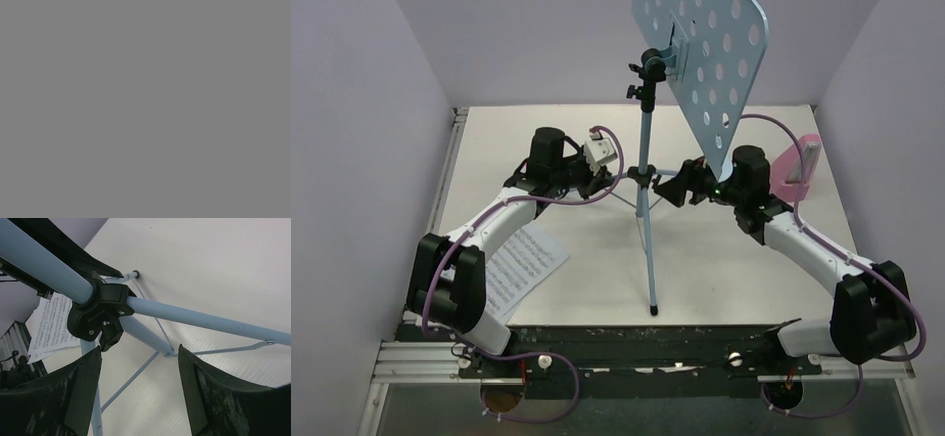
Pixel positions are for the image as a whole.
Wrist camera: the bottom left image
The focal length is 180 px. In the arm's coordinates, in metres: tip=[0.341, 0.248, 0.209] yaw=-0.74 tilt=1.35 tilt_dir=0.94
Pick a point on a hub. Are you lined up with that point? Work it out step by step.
Hub: pixel (100, 313)
Going straight down, the gripper lands at: (193, 383)
Gap right in the image ≈ -0.019 m
Gap up in the image ≈ 0.025 m
Image right, in the arm's axes = (cos(yaw), sin(yaw)) = (cos(-0.74), sin(-0.74)) = (0.738, -0.674)
Image up, in the arm's axes = (-sin(yaw), cos(yaw)) = (0.674, 0.738)
Move = gap right × image right + gap up × image up = -0.019 × (0.738, -0.674) + 0.025 × (0.674, 0.738) = (0.003, 0.031) m
New position = tip + move = (0.341, 0.248) + (0.003, 0.031) = (0.344, 0.279) m
Distance to move = √(0.003² + 0.031²) = 0.031 m
Lined up (within 0.02 m)? 0.031 ≥ 0.02, so no
